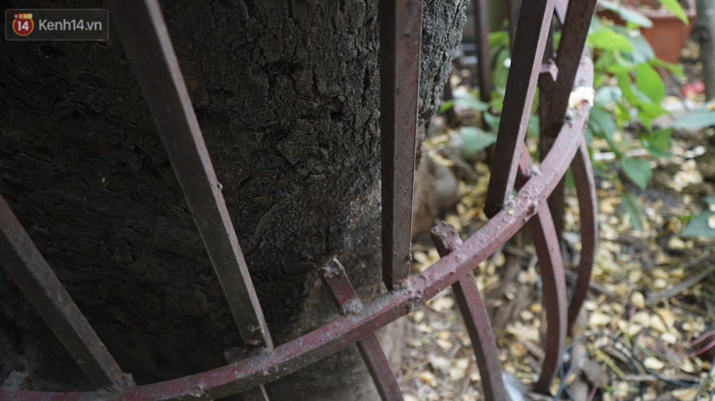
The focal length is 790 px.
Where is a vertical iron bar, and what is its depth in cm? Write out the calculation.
Pixel: (367, 343)
Edge pixels: (328, 263), (395, 400)
Size in pixels = √((395 − 328)² + (400 − 263)²) = 153 px
Real size ≈ 10.3 cm
Distance from the camera = focal length × real size ÷ size in pixels = 790 × 10.3 ÷ 153 = 53.2 cm
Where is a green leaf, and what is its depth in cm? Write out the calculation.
Pixel: (608, 40)
Edge pixels: (587, 36), (632, 46)
Size in pixels = √((632 − 587)² + (46 − 36)²) = 46 px
Real size ≈ 4.8 cm
Distance from the camera = focal length × real size ÷ size in pixels = 790 × 4.8 ÷ 46 = 82.4 cm
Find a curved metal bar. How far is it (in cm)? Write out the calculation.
Pixel: (550, 292)
Edge pixels: (545, 202), (548, 392)
Size in pixels = √((548 − 545)² + (392 − 202)²) = 190 px
Real size ≈ 15.5 cm
Distance from the camera = focal length × real size ÷ size in pixels = 790 × 15.5 ÷ 190 = 64.4 cm
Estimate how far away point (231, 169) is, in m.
0.496
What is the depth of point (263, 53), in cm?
44.1
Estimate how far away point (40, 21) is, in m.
0.407
